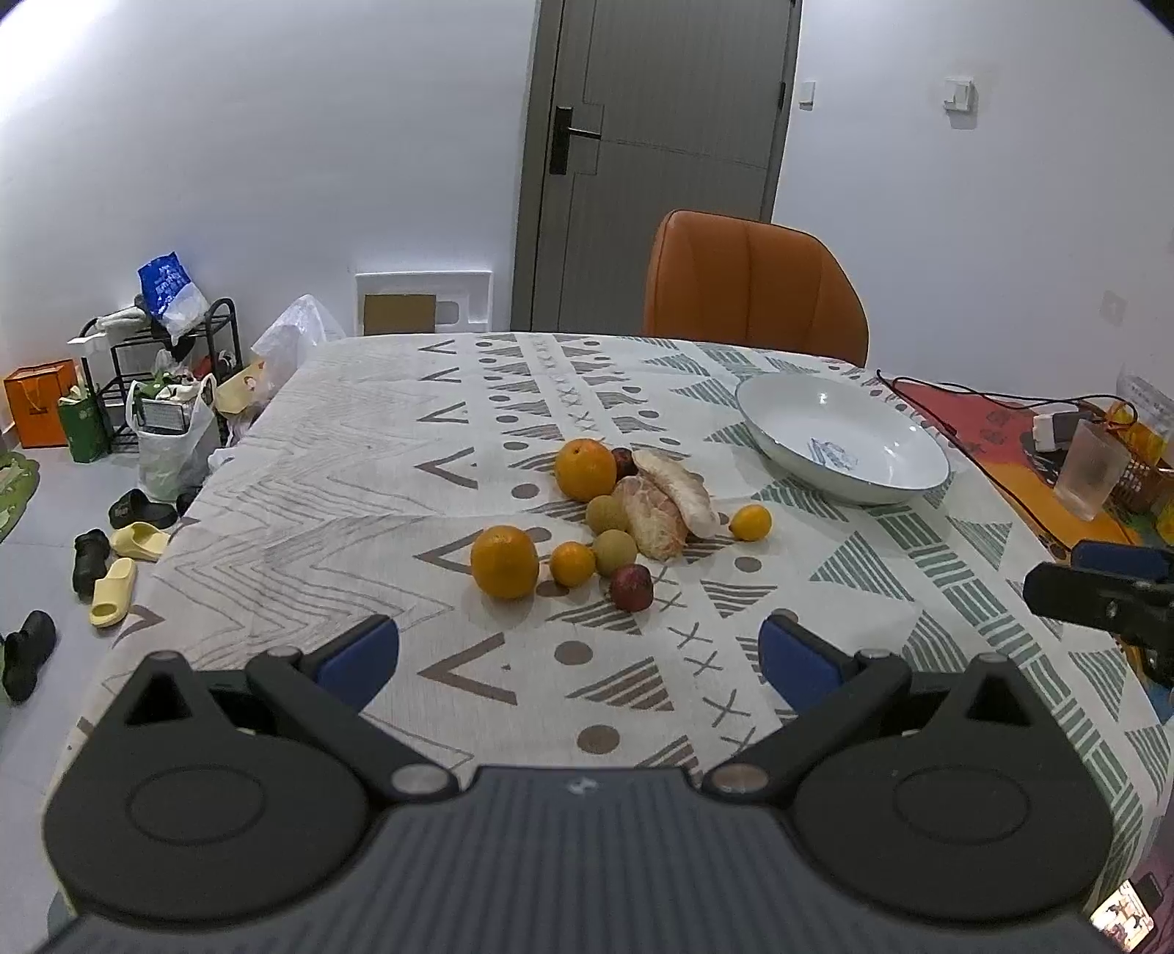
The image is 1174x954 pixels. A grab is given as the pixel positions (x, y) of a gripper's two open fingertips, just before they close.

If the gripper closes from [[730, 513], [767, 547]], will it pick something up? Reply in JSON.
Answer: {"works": true}

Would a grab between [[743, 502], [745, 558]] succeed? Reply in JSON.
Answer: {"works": true}

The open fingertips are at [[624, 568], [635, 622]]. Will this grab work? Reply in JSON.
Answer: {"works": false, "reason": "blocked"}

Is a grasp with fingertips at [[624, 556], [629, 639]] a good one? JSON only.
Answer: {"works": false, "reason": "blocked"}

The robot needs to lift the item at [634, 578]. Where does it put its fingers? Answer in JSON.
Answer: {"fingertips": [[591, 590], [666, 597]]}

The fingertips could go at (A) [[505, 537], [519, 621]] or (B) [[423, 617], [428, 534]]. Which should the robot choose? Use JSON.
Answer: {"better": "A", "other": "misses"}

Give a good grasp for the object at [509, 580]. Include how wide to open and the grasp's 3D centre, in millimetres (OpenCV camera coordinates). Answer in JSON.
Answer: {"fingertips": [[453, 574], [556, 578]], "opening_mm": 55, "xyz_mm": [-41, 46, 287]}

